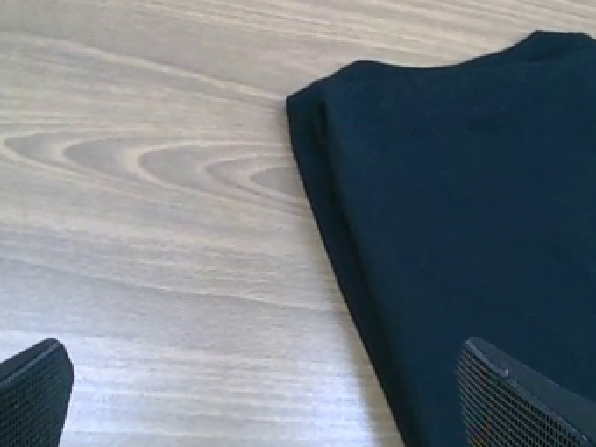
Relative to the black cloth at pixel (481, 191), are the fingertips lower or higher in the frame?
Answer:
lower
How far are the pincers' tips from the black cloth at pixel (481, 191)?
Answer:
25.7 cm
